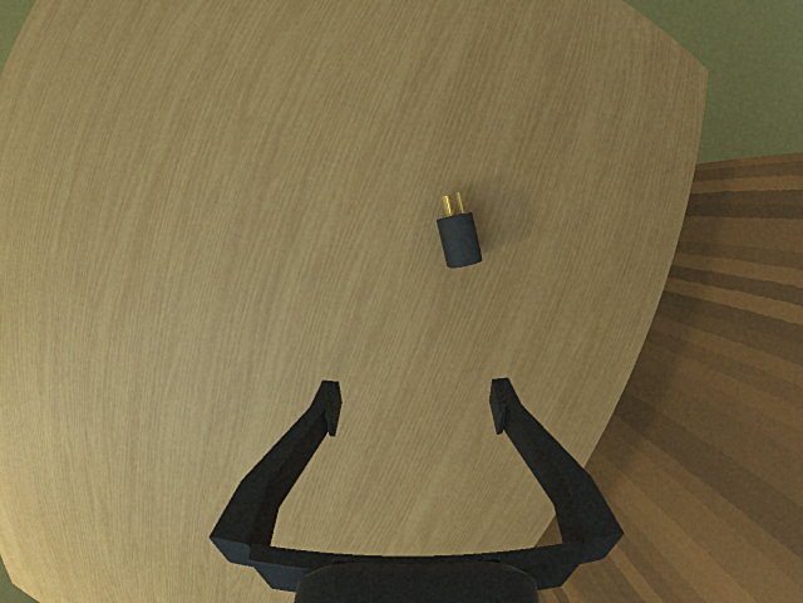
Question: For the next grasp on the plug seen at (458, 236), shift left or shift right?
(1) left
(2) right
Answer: (2)

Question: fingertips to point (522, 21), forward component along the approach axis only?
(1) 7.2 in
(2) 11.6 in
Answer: (2)

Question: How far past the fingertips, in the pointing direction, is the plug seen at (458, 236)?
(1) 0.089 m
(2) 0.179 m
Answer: (2)

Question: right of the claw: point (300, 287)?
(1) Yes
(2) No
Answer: (2)

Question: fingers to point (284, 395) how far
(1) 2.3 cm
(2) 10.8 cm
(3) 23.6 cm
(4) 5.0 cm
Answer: (3)

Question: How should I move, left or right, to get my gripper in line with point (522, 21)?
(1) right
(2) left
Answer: (1)

